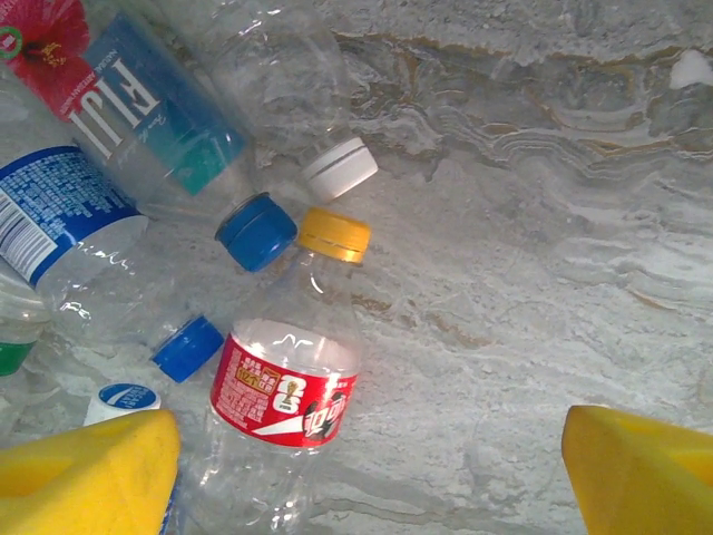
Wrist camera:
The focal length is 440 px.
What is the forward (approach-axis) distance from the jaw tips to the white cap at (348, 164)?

122 mm

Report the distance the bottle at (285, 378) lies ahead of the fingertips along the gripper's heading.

67 mm

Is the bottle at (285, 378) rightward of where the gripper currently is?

No

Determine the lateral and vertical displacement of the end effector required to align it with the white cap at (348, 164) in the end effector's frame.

Left: 9 mm, up: 30 mm

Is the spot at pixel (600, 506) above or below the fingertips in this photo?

Below

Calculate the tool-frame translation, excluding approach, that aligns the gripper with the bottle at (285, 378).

Left: 32 mm, down: 41 mm

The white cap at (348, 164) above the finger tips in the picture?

Yes

